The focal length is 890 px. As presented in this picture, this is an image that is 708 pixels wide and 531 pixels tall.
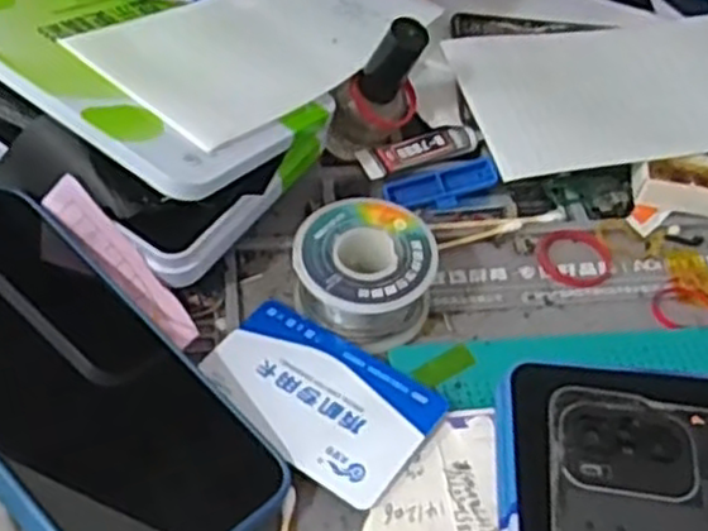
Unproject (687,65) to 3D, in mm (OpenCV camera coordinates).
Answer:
(161, -97, 435)

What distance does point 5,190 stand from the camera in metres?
0.340

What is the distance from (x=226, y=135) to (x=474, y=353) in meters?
0.124

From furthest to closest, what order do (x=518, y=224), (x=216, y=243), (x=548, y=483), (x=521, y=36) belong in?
(x=521, y=36) → (x=518, y=224) → (x=216, y=243) → (x=548, y=483)

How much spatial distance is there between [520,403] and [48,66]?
0.683ft

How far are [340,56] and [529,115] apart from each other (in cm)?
8.6

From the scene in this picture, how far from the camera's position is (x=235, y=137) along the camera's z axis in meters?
0.327

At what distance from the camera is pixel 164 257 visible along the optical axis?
12.88 inches

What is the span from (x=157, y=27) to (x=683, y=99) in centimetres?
24.4

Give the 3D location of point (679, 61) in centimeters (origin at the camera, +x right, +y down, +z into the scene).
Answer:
(15.8, -9.9, 43.6)

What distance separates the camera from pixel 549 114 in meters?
0.395

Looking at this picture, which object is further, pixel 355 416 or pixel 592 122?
pixel 592 122

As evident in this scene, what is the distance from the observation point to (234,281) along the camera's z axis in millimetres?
361

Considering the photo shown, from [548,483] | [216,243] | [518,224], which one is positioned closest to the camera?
[548,483]

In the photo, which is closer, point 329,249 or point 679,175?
point 329,249

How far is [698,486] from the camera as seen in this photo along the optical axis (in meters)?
0.301

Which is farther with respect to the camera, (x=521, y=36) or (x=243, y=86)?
(x=521, y=36)

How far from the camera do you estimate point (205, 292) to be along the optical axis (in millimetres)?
350

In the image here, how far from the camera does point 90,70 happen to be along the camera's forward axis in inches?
12.91

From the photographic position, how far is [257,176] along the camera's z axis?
1.115ft

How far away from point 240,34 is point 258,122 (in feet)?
0.222

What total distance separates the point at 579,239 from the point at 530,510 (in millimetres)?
143

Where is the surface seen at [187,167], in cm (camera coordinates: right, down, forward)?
(-5.8, -3.4, 30.6)
